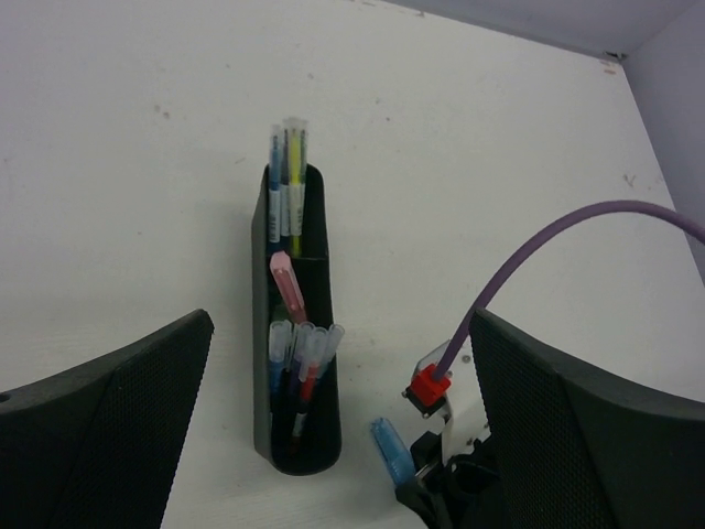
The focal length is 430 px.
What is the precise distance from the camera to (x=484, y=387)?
5.26 inches

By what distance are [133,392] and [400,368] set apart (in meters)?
0.368

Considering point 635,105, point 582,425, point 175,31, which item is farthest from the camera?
point 635,105

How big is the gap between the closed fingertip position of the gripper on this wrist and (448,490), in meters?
0.203

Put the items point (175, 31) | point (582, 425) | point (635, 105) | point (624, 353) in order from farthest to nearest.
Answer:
1. point (635, 105)
2. point (624, 353)
3. point (175, 31)
4. point (582, 425)

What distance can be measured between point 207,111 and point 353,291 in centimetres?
24.7

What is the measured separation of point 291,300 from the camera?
32.3 centimetres

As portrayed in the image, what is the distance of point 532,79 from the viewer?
2.266ft

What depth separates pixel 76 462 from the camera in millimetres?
79

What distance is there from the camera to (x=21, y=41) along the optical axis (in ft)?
1.335

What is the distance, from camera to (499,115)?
2.076ft

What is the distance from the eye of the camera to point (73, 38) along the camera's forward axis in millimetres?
427

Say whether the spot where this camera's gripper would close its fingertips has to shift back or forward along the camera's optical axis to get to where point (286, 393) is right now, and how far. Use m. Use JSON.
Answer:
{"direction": "forward", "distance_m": 0.173}

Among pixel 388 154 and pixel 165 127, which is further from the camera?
pixel 388 154

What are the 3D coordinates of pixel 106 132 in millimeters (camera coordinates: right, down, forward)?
(-244, -130, 409)

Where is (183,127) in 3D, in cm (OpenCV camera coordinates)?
(-18.2, -14.5, 44.1)

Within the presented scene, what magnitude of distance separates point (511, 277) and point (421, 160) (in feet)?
0.612

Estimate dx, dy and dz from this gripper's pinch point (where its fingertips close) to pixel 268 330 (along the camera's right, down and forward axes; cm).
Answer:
(-5.9, 2.2, 17.0)

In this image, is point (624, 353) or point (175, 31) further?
point (624, 353)

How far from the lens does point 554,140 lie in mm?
662

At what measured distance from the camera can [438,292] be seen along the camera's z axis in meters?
0.493

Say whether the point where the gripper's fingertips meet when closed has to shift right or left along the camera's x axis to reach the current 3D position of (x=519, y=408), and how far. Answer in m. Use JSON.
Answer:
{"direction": "right", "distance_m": 0.047}

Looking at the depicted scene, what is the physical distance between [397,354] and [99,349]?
27.3 centimetres

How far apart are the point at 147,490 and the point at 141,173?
371mm

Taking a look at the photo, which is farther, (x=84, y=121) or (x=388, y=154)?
(x=388, y=154)

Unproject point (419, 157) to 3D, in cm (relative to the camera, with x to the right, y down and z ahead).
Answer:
(7.6, -14.1, 54.8)

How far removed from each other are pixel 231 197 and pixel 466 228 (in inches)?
11.19
